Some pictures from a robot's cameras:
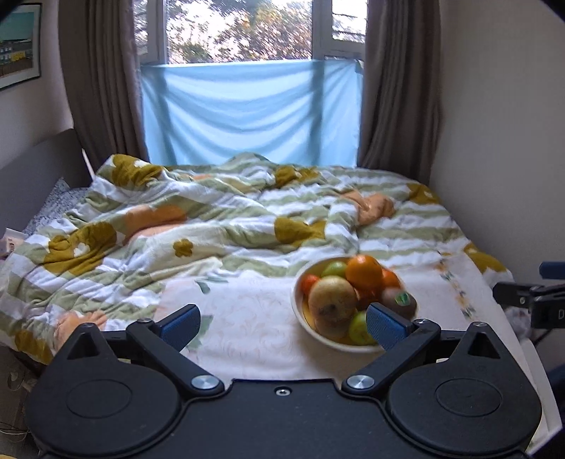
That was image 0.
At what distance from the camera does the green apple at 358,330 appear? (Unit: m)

0.325 m.

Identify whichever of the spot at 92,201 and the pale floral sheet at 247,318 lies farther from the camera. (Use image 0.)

The spot at 92,201.

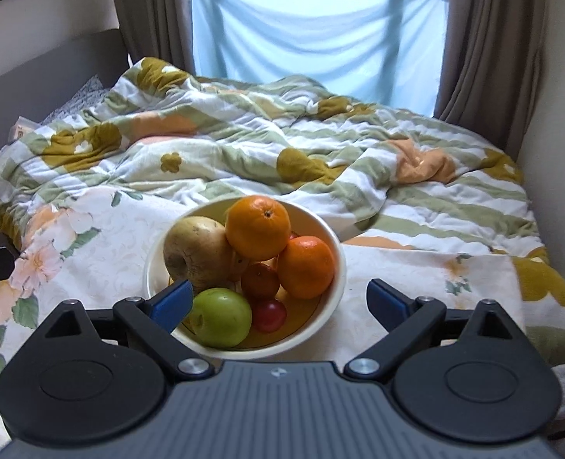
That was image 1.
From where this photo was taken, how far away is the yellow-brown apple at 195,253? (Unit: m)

0.235 m.

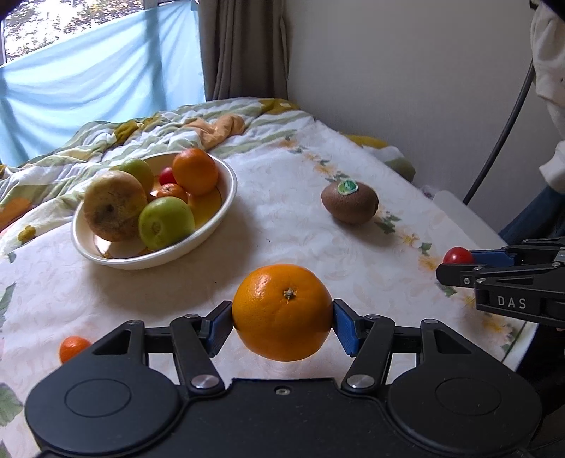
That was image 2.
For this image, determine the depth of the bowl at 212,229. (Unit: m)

0.231 m.

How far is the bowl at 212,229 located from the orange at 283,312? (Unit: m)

0.134 m.

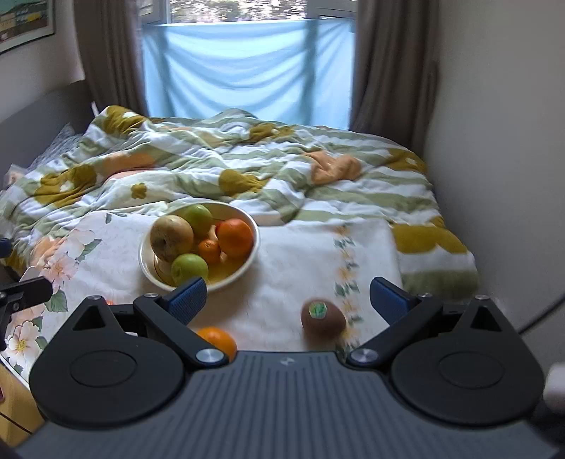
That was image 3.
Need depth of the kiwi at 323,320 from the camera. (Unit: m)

0.284 m.

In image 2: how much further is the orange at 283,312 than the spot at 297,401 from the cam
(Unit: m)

0.067 m.

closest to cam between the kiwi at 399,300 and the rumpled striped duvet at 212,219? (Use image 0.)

The kiwi.

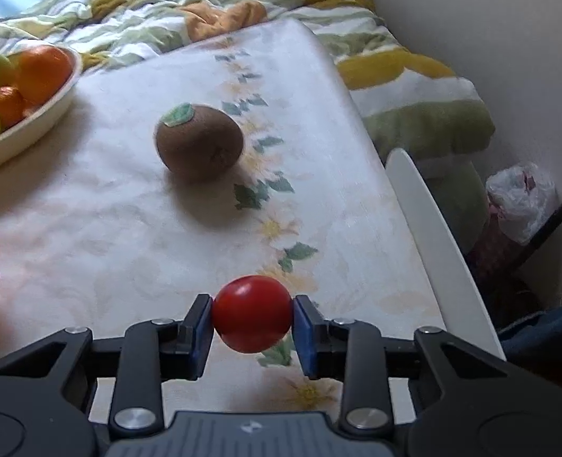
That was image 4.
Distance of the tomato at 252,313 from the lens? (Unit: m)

0.126 m.

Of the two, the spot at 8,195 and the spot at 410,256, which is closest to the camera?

The spot at 410,256.

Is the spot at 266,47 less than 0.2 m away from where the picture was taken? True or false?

False.

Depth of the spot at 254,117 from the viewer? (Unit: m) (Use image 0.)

1.350 m.

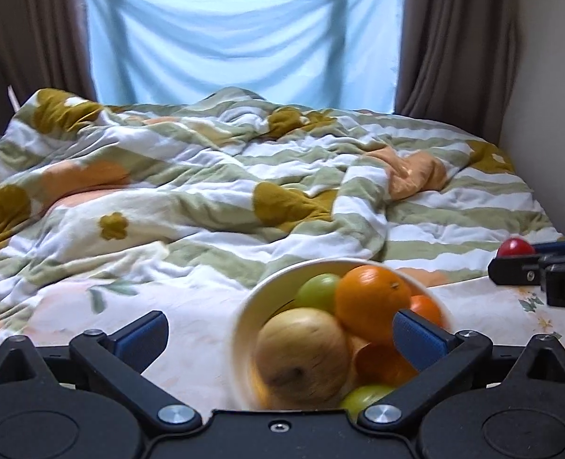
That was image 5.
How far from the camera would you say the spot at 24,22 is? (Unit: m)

0.896 m.

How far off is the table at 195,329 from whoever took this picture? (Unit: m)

0.300 m.

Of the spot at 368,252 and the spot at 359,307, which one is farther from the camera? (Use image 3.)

The spot at 368,252.

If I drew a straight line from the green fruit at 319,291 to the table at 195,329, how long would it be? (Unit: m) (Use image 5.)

0.119 m.

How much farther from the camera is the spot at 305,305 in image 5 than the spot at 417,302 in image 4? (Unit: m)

0.093 m.

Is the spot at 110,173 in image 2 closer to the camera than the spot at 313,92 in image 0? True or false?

True.

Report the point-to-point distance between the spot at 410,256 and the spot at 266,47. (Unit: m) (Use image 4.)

0.262 m.

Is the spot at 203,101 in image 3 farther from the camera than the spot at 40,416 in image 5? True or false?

True.

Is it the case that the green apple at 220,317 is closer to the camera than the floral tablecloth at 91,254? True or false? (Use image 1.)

True.

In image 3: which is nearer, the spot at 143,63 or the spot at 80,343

The spot at 80,343.

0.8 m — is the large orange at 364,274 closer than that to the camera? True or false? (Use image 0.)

True.

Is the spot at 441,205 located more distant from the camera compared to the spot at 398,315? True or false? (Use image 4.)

True.

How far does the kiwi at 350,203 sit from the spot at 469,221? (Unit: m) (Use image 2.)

0.150 m.

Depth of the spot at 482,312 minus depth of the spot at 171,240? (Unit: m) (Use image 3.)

-0.274 m.

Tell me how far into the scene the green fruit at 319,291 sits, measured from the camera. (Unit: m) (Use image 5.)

0.270 m.

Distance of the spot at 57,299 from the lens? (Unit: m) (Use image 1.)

0.255 m.

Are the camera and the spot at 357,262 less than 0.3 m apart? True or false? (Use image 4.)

True.

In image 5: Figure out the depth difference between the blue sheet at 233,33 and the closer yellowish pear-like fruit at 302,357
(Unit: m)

0.985 m.

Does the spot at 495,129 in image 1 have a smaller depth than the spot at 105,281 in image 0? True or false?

False.

